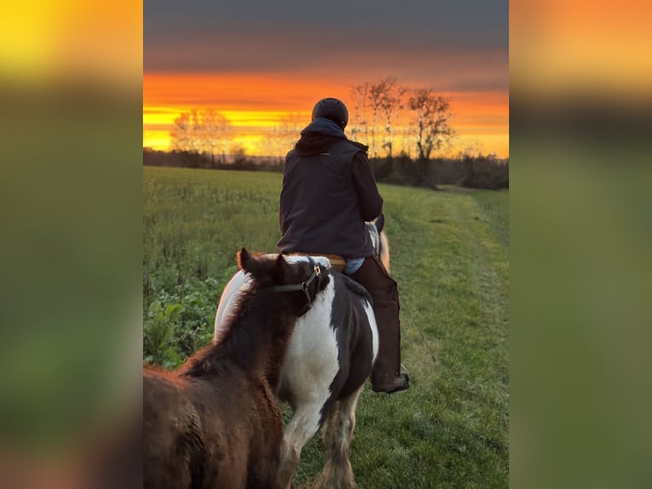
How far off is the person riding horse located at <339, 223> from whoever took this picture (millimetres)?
3744 millimetres or so.
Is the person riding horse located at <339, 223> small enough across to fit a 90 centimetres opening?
Yes.
